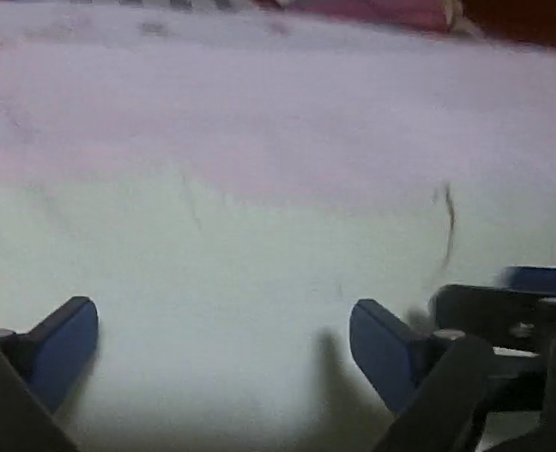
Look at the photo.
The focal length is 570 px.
Question: Say the depth of the point at (145, 87). (in centimeters) No need to be exact. Format: JSON
Answer: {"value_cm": 28}

Question: Range to the point at (167, 259)? (in centimeters) No need to be exact. Format: JSON
Answer: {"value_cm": 20}

Question: At what distance from the camera does the point at (246, 96) appear? (in centimeters) No need to be exact. Format: JSON
Answer: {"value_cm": 30}

Question: What depth does the camera see the point at (98, 33) at? (in centimeters) No need to be exact. Format: JSON
Answer: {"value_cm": 31}

Question: Which of these is closer to the viewer: the point at (428, 129) or the point at (510, 375)? Format: JSON
Answer: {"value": "point at (510, 375)"}

Question: I'd like to know the distance between the point at (510, 375) and the point at (428, 129). (in centimeters) No need to be exact. Format: JSON
Answer: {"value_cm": 26}

Question: Length of the straight line joining the point at (167, 259) and the point at (145, 87)? (in centimeters) No need to be exact. Format: JSON
Answer: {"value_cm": 12}

Question: Guess how far the point at (276, 98) is from the lens. (in centimeters) No need to be exact. Format: JSON
Answer: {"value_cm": 31}

